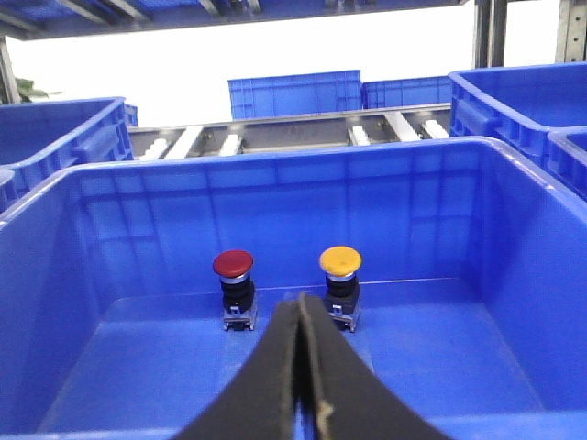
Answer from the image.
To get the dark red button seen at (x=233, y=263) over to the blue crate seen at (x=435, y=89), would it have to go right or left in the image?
Right.
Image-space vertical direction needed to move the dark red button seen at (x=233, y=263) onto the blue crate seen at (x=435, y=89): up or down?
Up.
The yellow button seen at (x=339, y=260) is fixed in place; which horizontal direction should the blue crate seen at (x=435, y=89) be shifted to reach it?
Left.
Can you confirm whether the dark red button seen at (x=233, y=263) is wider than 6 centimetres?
No.
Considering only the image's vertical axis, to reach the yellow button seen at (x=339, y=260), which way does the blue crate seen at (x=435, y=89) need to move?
Down.
